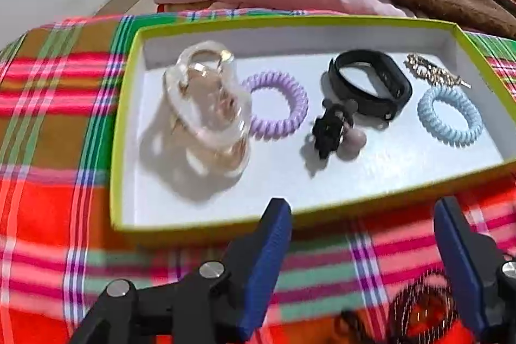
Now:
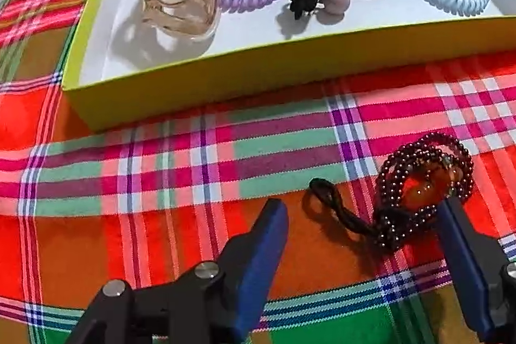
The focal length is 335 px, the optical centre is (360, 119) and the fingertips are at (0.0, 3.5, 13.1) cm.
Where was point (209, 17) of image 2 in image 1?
[240, 150]
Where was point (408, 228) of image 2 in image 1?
out of view
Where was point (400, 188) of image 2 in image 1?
[407, 316]
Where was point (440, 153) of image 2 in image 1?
[437, 287]
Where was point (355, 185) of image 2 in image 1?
[371, 311]
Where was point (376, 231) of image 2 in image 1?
out of view
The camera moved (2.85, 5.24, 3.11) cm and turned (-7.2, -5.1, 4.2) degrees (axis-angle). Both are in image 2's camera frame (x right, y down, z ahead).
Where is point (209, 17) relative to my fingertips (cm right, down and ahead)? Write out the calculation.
Match in image 1: (240, 150)
Lens distortion: too large to triangulate
Depth by eye: about 15.4 cm
Right of the camera: about -7.8 cm
Down from the camera: about -5.3 cm
Offset = (right, down, depth) - fingertips = (-7.8, -5.3, 15.4) - (0.0, 3.5, 13.1) = (-7.8, -8.8, 2.3) cm
If I closed now, would that point be between the fingertips? no
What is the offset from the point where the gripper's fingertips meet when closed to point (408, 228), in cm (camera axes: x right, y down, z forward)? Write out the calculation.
Match in image 1: out of view, so can't triangulate
Depth by eye: about 11.8 cm
Right of the camera: about 1.8 cm
Down from the camera: about 4.0 cm
Offset = (right, down, depth) - fingertips = (1.8, 4.0, 11.8) - (0.0, 3.5, 13.1) = (1.8, 0.5, -1.3) cm
If I closed now, would that point be between the fingertips? yes
